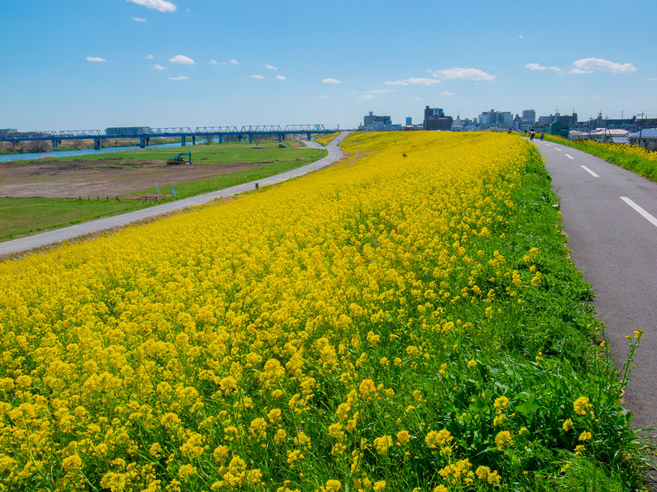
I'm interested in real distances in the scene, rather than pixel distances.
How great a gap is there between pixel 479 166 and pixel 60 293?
13.7 meters

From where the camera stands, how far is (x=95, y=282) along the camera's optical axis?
991 cm

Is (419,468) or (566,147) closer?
(419,468)

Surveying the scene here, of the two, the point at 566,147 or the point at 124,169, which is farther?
the point at 124,169

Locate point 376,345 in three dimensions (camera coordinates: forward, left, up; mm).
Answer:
(4887, -579, -1208)

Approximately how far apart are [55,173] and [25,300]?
7815 centimetres

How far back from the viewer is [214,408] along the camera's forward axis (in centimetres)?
435

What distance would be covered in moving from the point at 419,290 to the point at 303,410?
2759mm

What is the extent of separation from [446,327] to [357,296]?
187 cm

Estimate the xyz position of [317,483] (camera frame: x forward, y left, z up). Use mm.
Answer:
(3104, 86, -1833)

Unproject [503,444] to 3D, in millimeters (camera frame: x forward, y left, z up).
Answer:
(2994, -1302, -1473)

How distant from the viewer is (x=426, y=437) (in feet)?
9.82

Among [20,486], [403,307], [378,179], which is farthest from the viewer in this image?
[378,179]

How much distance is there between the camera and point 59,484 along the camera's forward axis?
348 cm

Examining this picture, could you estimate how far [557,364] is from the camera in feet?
13.0

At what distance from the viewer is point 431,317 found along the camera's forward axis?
209 inches

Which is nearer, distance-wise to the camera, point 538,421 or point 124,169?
point 538,421

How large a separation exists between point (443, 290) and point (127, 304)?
19.7 feet

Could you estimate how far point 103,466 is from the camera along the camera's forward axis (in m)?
3.99

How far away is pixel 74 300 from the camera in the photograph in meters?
8.77

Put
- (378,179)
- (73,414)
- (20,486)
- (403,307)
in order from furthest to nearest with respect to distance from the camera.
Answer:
(378,179) > (403,307) > (73,414) > (20,486)

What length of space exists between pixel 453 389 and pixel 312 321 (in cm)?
227

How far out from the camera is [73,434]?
421 centimetres
